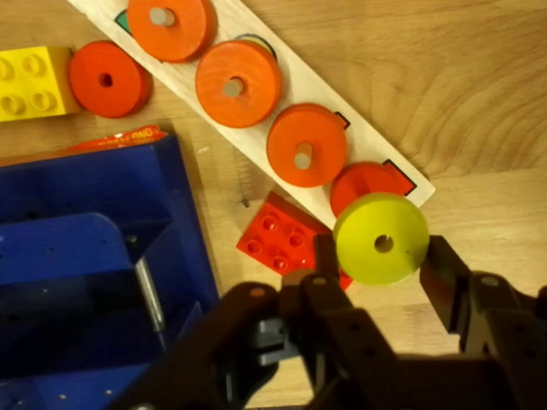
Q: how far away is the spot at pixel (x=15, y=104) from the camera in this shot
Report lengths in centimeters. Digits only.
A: 21.5
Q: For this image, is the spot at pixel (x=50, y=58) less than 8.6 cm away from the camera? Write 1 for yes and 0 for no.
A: 0
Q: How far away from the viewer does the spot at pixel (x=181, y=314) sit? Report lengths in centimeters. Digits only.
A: 21.6
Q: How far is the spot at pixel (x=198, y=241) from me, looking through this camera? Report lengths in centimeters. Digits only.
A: 23.8
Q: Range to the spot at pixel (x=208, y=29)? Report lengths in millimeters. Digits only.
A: 191
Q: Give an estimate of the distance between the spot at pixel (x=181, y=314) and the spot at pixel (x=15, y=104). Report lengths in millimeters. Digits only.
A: 131
